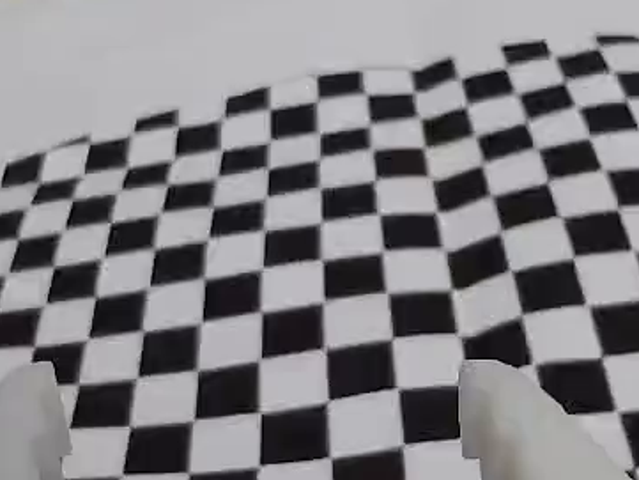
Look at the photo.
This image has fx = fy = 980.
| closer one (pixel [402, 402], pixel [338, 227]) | pixel [402, 402] |
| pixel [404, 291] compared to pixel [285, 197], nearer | pixel [404, 291] |
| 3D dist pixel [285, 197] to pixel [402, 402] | 11.1 centimeters |
